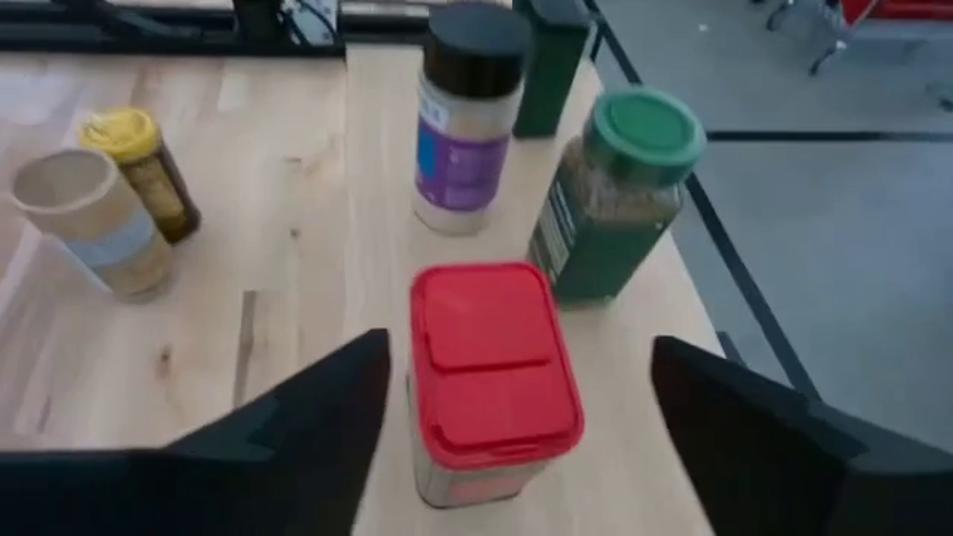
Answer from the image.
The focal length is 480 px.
Q: In the unaltered camera image, is the green-lidded jar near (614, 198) to the left or right of the gripper?
A: right
Q: Cropping in from just one edge, from which edge, top or bottom, would the lid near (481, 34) survive longer than the green-lidded jar?
A: bottom
